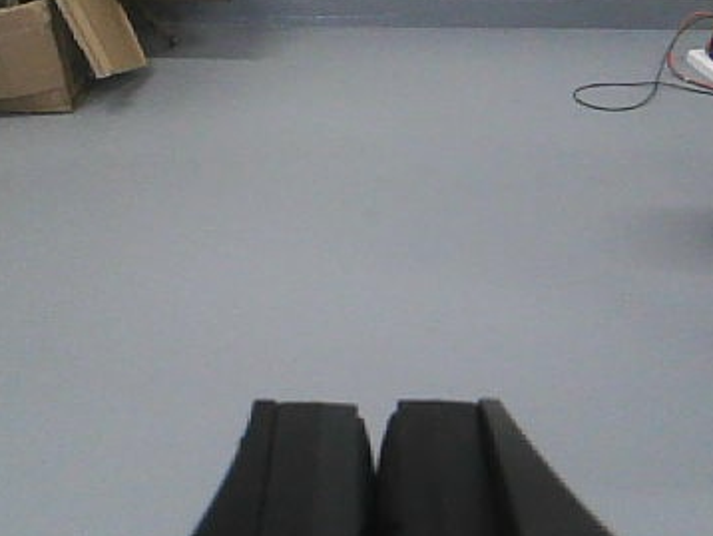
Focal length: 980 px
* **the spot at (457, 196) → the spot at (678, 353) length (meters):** 0.58
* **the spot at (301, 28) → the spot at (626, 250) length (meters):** 1.26
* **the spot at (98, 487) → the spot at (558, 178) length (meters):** 1.14
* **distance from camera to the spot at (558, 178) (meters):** 2.03
